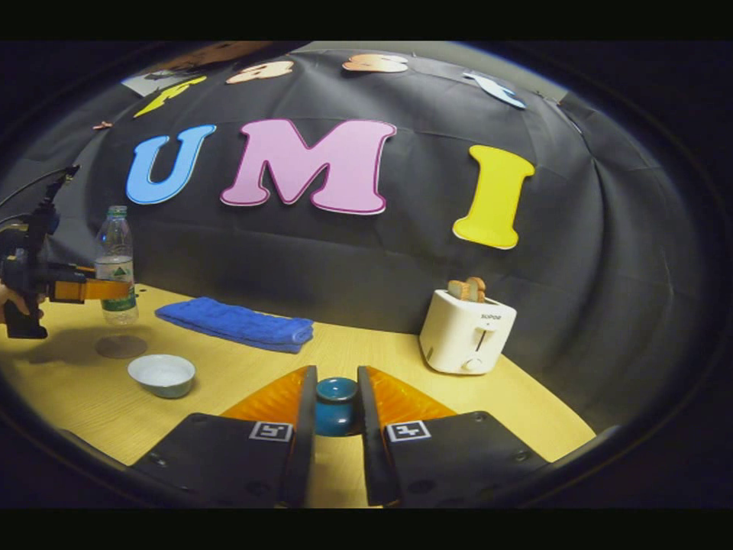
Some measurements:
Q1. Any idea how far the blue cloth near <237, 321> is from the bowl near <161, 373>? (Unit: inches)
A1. 10.8 inches

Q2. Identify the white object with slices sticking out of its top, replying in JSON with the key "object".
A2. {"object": "toaster"}

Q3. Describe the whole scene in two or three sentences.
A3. A gripper with orange fingers is positioned around a small teal vessel on a light wooden table, while another gripper at the left is at a clear plastic bottle. A small pale bowl, a folded blue cloth and a white toaster holding bread are also on the table. Behind them hangs a black cloth backdrop with colourful cut-out letters.

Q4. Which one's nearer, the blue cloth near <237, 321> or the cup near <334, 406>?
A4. The cup

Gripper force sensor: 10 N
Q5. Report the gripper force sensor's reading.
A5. 10 N

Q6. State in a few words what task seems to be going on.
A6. Grasping a small tabletop vessel

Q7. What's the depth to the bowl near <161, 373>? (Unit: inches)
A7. 8.1 inches

